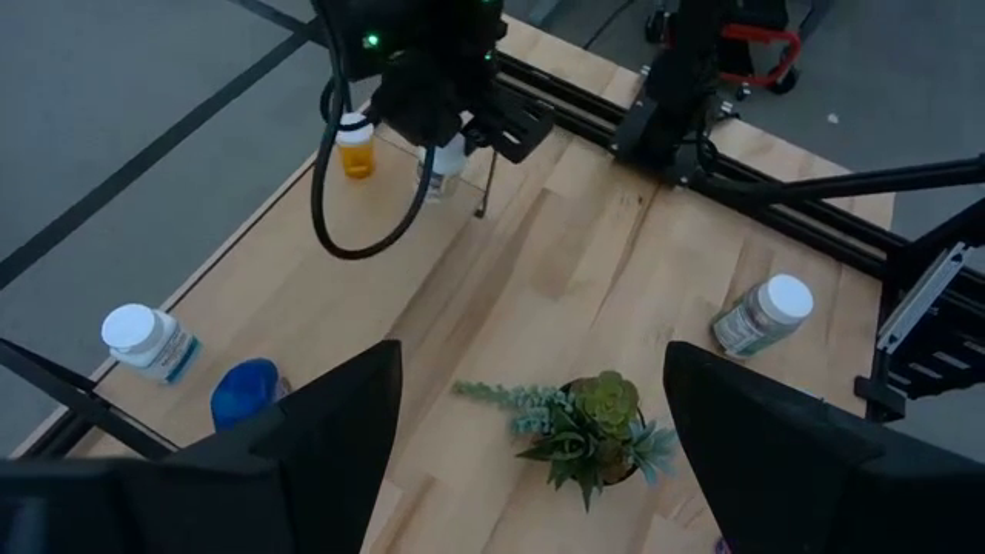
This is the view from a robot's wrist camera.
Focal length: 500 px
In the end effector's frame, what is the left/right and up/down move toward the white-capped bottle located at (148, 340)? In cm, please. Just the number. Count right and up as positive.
-29.4, -12.7
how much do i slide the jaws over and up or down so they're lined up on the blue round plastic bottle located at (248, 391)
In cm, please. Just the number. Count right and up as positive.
-20.1, -15.4
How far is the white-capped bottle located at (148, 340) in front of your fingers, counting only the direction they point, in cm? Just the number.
26.4
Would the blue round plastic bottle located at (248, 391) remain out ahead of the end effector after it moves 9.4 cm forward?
yep
